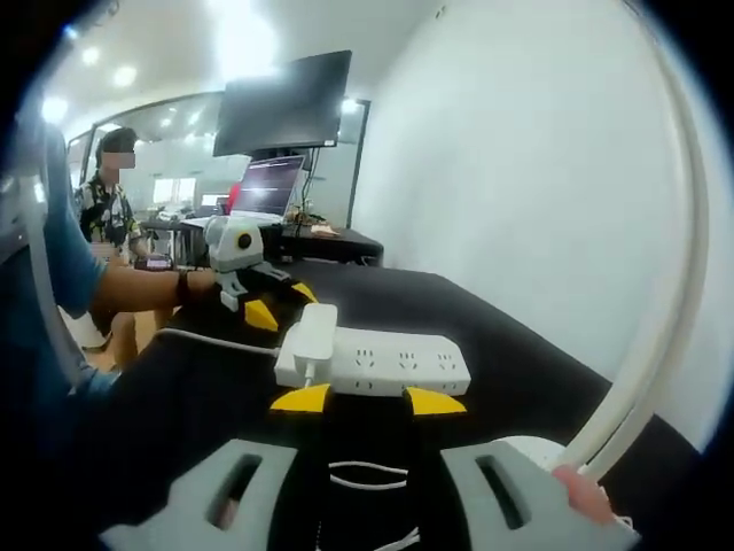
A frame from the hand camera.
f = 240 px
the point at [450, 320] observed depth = 0.436 metres
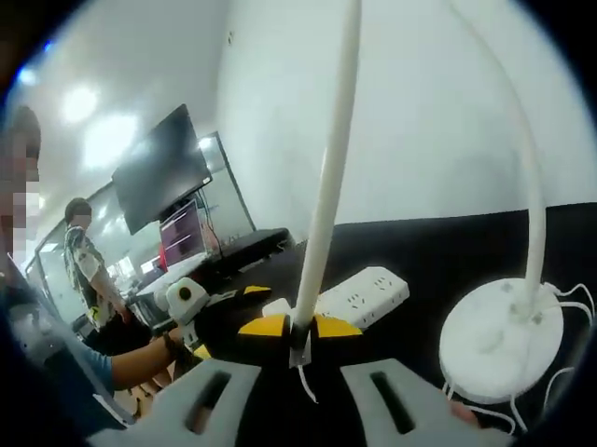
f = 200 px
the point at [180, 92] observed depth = 1.361 metres
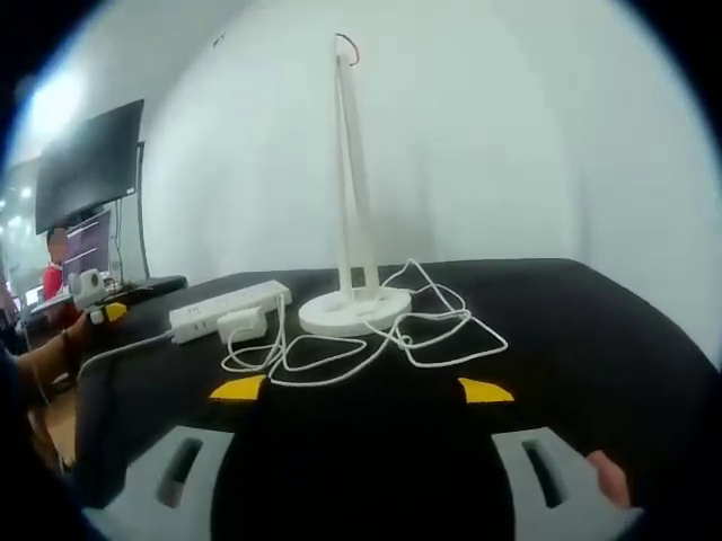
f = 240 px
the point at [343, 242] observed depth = 0.287 metres
